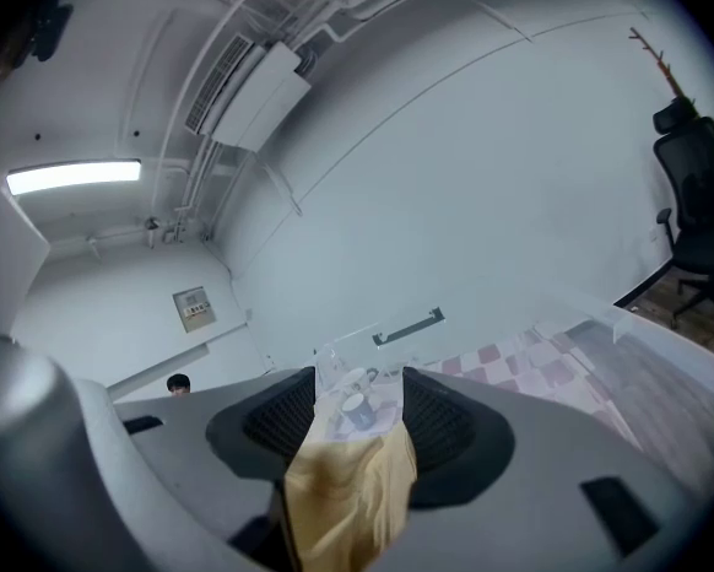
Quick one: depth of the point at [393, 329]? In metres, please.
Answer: 0.43 m
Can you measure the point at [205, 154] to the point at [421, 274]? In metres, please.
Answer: 2.46 m
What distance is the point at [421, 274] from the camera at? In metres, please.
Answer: 1.34 m
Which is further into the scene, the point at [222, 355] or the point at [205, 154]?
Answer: the point at [222, 355]
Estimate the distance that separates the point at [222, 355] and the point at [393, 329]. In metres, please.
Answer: 2.69 m
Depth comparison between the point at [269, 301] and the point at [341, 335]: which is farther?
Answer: the point at [269, 301]
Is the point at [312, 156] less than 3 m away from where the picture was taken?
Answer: yes
